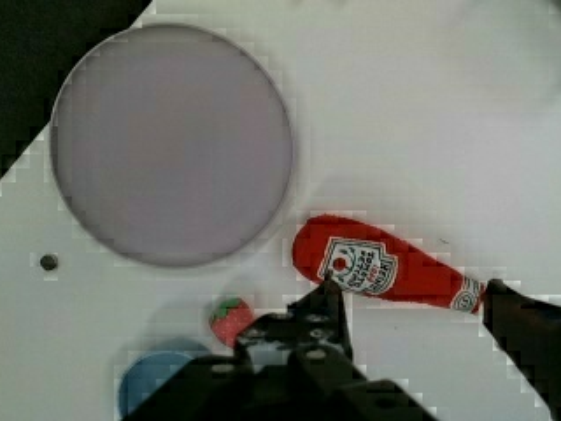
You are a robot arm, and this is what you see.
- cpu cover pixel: not in frame
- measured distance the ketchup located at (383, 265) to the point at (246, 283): 14.1 cm
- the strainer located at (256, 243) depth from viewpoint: no strainer in view
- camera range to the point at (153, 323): 55.7 cm
